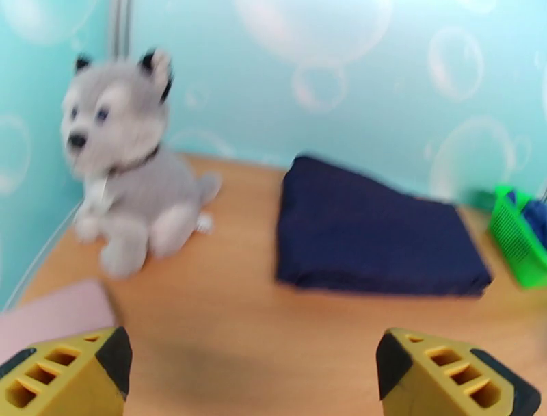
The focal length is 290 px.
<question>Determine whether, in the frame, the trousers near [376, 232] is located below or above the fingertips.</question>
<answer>The trousers near [376, 232] appears above the fingertips in the frame.</answer>
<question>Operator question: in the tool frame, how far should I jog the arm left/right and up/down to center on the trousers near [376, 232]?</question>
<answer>It's 6.2in to the right and 4.2in down in the gripper's frame.</answer>
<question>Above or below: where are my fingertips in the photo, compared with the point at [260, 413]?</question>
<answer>In the photo, the fingertips are above the point at [260, 413].</answer>
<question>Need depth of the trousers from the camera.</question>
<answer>It's roughly 14.0in from the lens.</answer>
